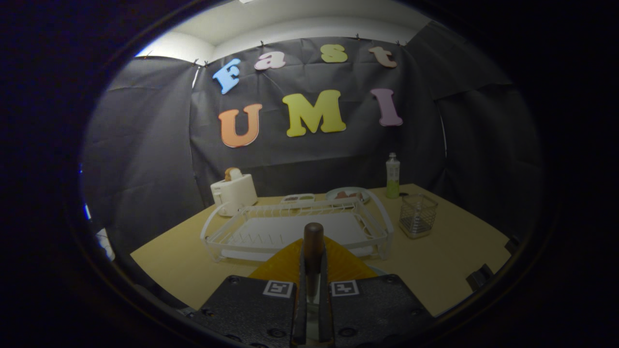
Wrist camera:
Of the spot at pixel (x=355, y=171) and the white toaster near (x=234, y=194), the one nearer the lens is the white toaster near (x=234, y=194).
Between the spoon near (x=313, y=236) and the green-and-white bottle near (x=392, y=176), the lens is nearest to the spoon.
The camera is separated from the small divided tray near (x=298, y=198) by 734 millimetres.
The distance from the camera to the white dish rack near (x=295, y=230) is 418 millimetres.
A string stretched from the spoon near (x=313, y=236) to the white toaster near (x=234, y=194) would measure 537 millimetres.
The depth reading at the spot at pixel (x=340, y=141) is 847 millimetres.
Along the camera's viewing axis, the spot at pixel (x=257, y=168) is 874 millimetres out.
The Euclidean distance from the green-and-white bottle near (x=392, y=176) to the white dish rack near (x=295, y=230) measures 450 millimetres.
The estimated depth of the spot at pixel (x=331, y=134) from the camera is 843 millimetres.
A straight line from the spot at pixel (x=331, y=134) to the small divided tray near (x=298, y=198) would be 439 millimetres long.
